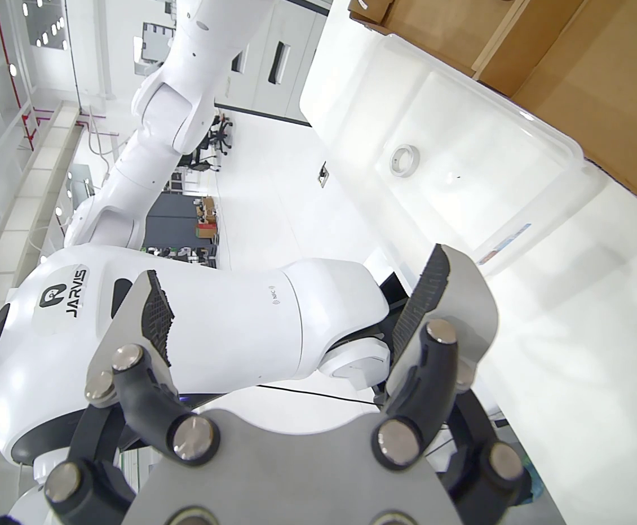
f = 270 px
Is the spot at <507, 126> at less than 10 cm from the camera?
no
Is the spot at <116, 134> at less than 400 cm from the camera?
no
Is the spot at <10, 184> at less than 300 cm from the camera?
no
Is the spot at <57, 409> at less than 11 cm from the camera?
no
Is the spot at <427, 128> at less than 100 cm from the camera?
yes
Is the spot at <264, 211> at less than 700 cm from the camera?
yes
